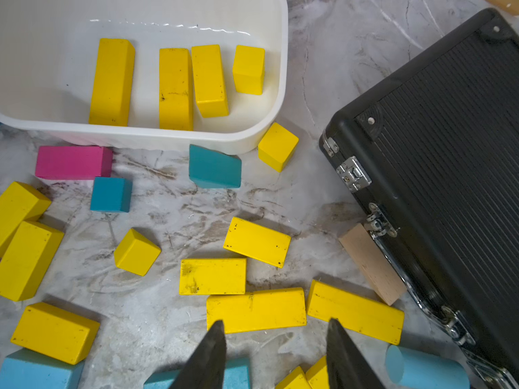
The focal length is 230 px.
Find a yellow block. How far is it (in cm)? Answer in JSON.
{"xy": [115, 64], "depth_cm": 23.0}
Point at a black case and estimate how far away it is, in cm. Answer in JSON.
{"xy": [466, 151], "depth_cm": 19.6}
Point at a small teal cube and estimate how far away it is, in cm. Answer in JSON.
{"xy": [112, 190], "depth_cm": 21.8}
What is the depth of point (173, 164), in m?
0.240
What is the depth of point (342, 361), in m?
0.074
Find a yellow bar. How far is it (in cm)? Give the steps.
Position in the image: (364, 316)
Opposite edges: (308, 296), (401, 328)
Size in pixels = sqrt((401 - 308)^2 + (328 - 296)^2) = 98 px
Actual size ≈ 9.3 cm
Depth = focal length * actual size / size in pixels = 230 * 9.3 / 98 = 21.8 cm
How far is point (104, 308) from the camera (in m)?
0.216
